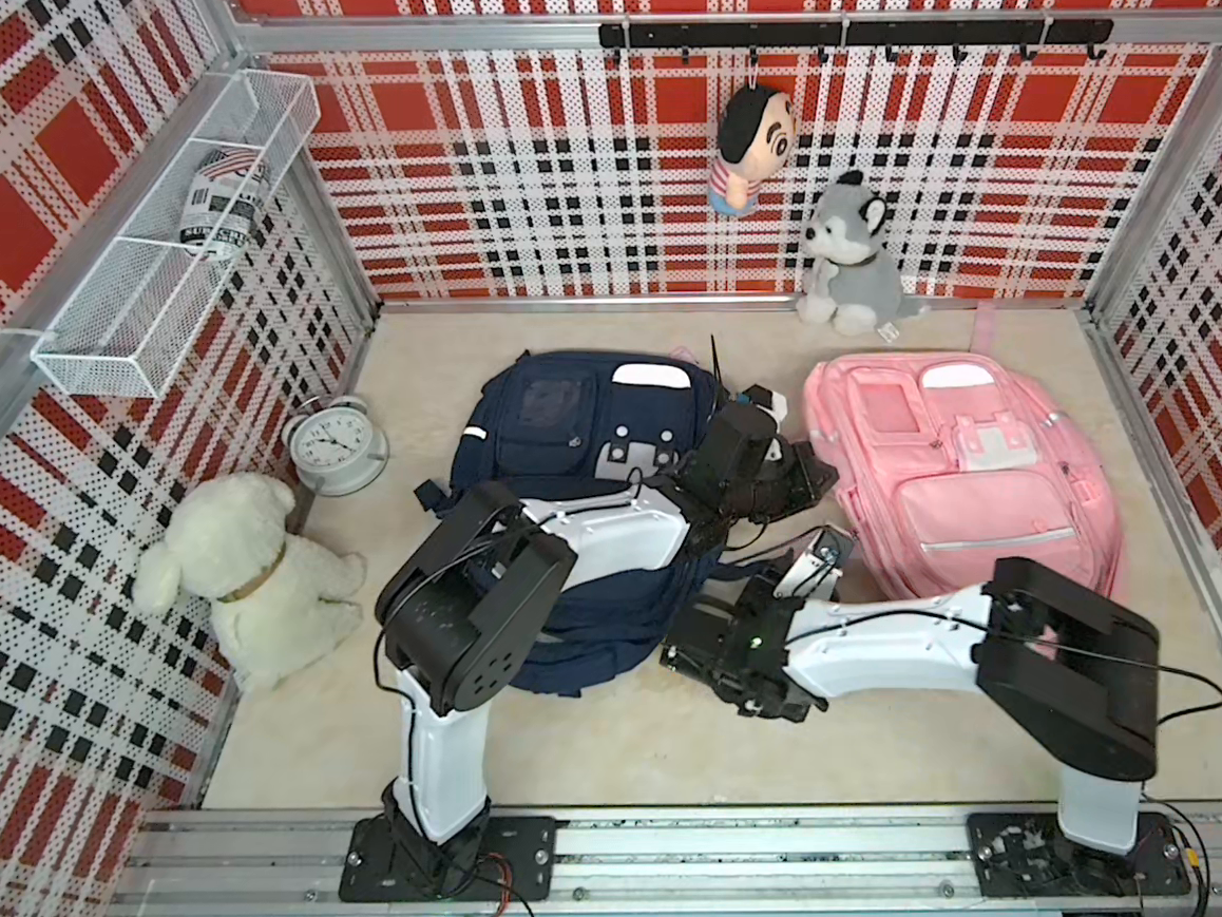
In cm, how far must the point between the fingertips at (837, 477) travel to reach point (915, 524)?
10.3
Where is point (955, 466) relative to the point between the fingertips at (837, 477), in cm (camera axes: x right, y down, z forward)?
15.9, -0.5, 6.5
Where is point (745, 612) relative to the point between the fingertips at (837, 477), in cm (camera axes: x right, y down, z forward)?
-11.3, 12.5, -10.8
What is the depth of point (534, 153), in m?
1.077
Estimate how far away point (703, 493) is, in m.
0.747
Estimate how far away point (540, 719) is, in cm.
84.0
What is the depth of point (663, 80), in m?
0.990
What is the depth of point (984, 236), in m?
1.213
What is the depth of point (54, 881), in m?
0.671
